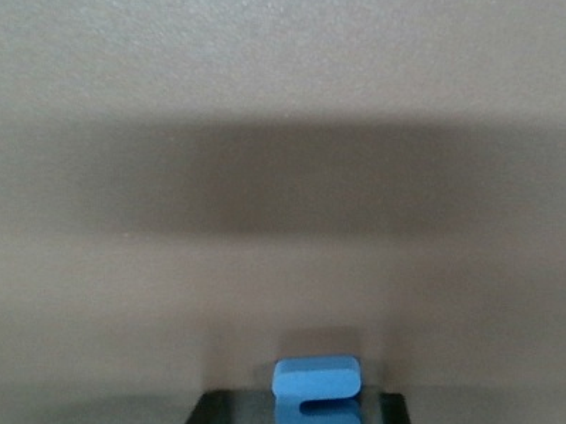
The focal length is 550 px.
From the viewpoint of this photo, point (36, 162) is 139 millimeters away.
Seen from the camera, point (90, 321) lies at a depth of 150 millimeters.
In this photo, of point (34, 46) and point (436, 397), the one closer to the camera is point (34, 46).
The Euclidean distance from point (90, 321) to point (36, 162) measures 43 millimeters.
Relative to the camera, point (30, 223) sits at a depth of 143 millimeters.
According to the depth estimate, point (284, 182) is 138 millimeters from the camera.
